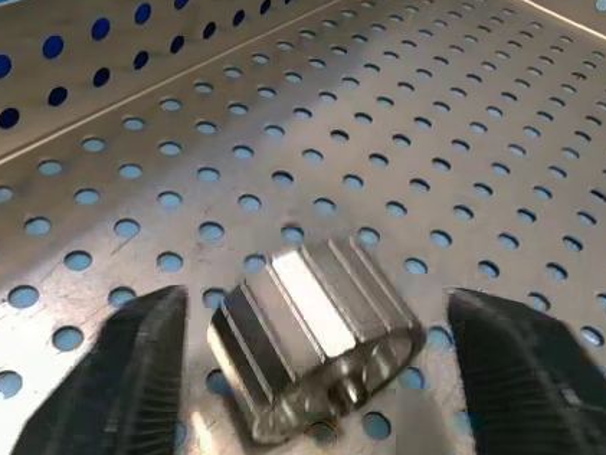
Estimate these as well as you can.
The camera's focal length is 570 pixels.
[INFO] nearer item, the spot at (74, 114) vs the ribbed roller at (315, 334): The ribbed roller at (315, 334).
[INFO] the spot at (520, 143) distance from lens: 19.6 cm.
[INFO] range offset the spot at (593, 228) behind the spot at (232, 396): 6.2 cm.
